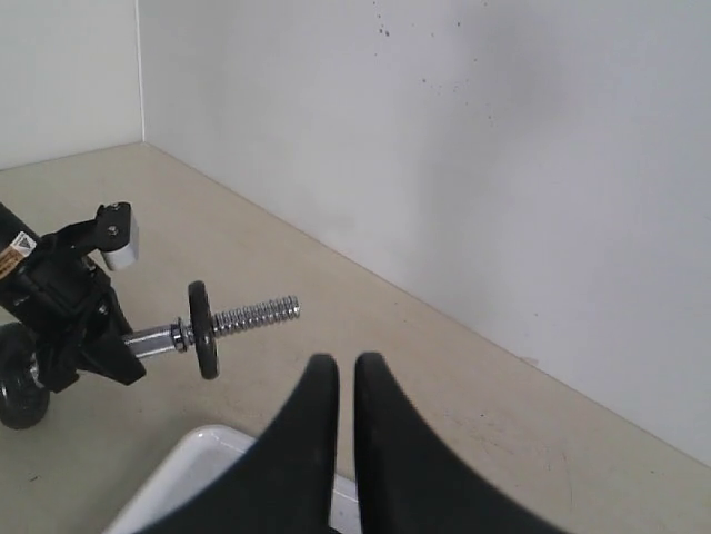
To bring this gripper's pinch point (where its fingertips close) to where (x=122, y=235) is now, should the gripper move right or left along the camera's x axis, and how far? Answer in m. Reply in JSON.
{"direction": "left", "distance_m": 0.174}

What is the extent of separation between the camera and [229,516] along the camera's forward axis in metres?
0.061

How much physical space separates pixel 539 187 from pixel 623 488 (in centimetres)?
30.1

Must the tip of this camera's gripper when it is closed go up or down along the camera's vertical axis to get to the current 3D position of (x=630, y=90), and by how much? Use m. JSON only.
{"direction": "up", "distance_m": 0.166}

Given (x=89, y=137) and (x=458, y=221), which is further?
(x=89, y=137)

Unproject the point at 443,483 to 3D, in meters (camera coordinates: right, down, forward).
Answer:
(0.011, 0.030, 0.070)

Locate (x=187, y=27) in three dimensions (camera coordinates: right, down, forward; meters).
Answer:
(-0.261, -0.339, 0.865)

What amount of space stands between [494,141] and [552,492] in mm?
348

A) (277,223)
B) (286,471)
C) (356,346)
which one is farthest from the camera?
(277,223)

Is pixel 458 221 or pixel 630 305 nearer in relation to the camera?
pixel 630 305

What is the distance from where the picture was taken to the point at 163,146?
3.401 ft

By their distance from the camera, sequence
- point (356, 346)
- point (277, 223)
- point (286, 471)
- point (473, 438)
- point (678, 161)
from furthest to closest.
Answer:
point (277, 223), point (356, 346), point (473, 438), point (678, 161), point (286, 471)

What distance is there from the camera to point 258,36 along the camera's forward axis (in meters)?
0.766

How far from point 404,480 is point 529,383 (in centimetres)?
60.8

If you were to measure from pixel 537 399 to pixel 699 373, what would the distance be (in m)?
0.158

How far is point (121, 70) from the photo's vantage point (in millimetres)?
977

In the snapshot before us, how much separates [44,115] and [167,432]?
2.156 feet

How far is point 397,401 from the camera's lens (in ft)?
0.307

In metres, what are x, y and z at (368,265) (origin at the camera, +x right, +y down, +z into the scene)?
(0.021, 0.031, 0.782)

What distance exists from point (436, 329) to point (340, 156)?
10.34 inches

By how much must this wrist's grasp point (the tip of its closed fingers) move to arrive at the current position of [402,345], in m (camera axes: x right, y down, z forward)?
(0.059, 0.090, 0.537)

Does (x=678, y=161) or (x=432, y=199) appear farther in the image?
(x=432, y=199)

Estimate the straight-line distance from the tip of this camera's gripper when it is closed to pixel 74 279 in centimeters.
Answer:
35.8

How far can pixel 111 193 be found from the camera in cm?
88.7

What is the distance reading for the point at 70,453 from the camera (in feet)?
1.574

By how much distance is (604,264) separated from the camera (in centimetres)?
55.6

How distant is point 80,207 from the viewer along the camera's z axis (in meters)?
0.837
